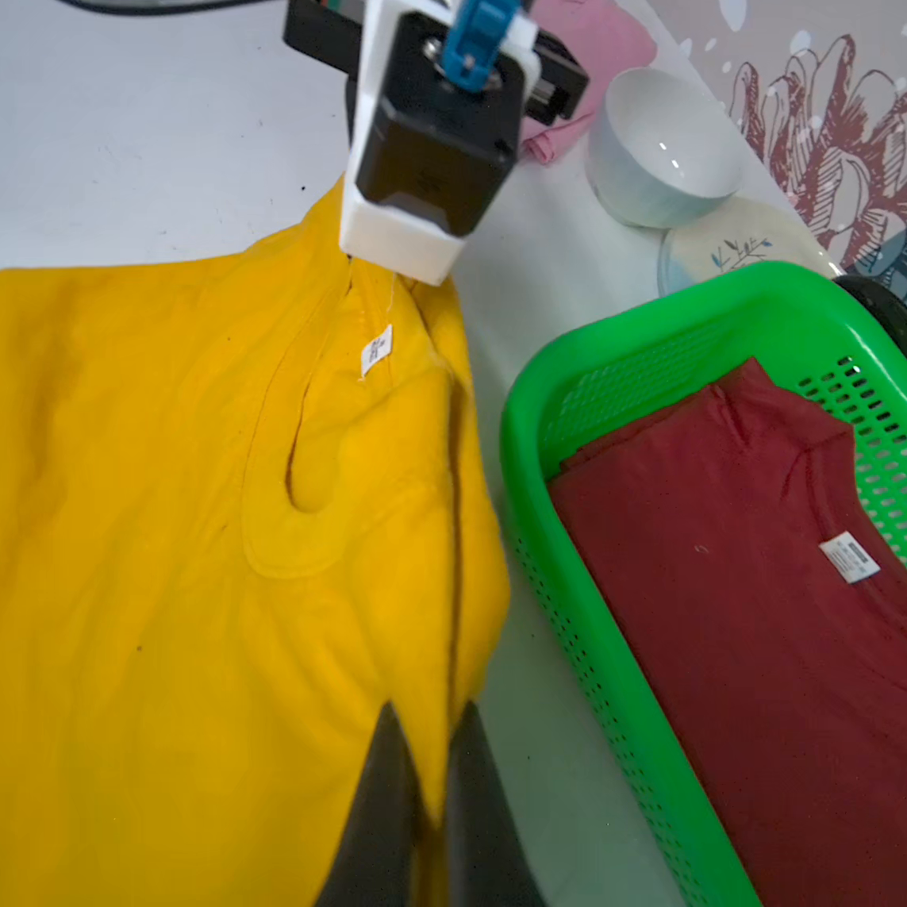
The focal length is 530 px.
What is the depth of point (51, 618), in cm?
23.3
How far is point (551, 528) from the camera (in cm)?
21.8
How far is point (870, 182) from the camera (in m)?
0.484
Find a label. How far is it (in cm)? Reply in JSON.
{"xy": [845, 551], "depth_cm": 32.6}
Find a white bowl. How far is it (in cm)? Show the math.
Position in the image: (665, 144)
Edge pixels: (593, 127), (740, 184)
Apparent size = √((740 - 593)² + (184 - 127)²) = 158 px
Physical size ≈ 11.8 cm
Depth = focal length · physical size / apparent size = 530 · 11.8 / 158 = 39.6 cm
